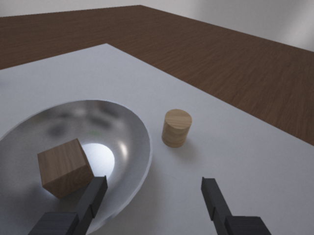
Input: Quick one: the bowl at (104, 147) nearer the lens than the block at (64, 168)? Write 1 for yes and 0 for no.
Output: 0
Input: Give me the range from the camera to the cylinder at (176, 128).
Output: about 207 millimetres
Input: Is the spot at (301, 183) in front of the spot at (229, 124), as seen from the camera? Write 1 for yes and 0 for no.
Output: 1
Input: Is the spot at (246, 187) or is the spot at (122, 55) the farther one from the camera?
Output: the spot at (122, 55)
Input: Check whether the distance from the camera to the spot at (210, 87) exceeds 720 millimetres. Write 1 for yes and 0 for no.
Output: 1
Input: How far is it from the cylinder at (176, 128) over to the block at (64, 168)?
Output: about 142 millimetres
